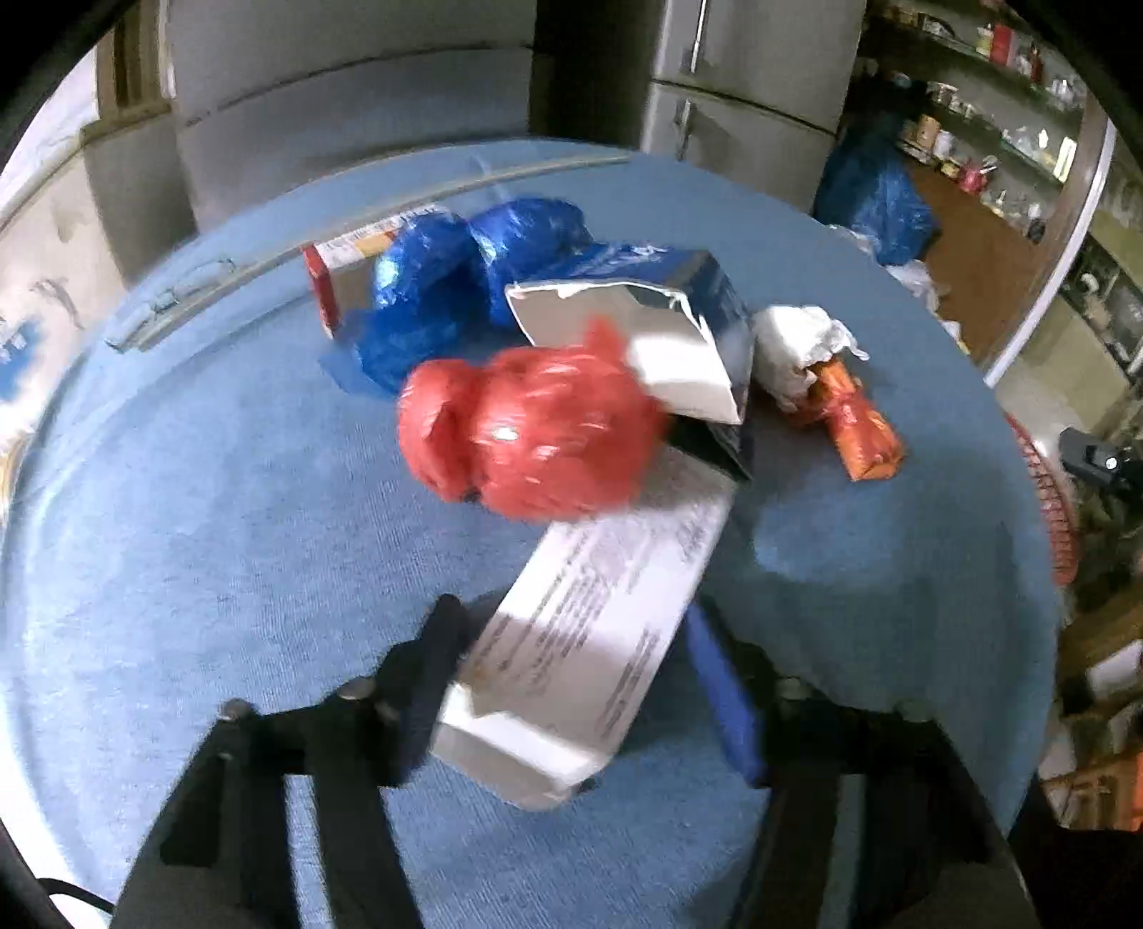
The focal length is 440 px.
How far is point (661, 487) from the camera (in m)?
0.138
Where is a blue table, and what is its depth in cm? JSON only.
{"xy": [213, 500], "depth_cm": 13.7}
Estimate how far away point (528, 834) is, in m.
0.092
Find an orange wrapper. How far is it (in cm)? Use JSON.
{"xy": [858, 422], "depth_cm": 15.8}
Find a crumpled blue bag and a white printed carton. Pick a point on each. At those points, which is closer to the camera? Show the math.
Crumpled blue bag: pixel (456, 284), depth ≈ 16.0 cm
White printed carton: pixel (586, 643), depth ≈ 10.6 cm
Comparison: 10.6 < 16.0
Closer: white printed carton
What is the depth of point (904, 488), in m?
0.171
